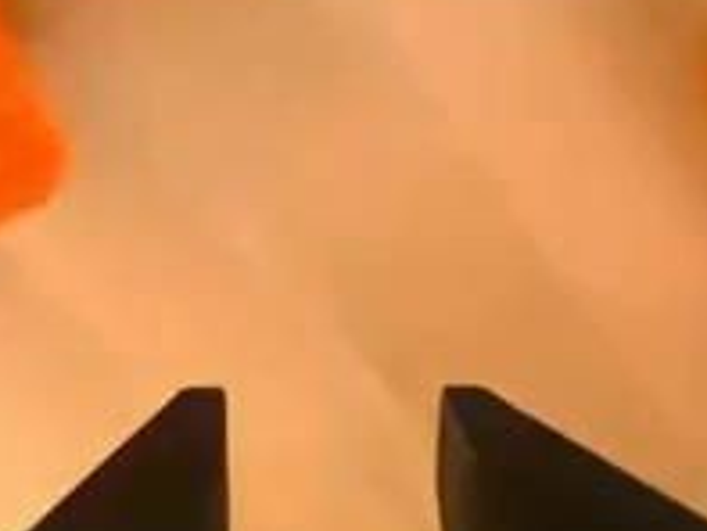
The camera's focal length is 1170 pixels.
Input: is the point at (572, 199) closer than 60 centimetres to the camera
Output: Yes.
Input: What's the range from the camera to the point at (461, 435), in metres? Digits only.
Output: 0.101
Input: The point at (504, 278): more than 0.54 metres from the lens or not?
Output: No.
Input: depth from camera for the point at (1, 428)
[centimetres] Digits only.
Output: 27.4
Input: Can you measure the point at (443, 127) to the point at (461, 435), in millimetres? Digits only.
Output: 155
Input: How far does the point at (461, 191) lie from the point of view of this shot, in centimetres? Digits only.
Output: 25.6
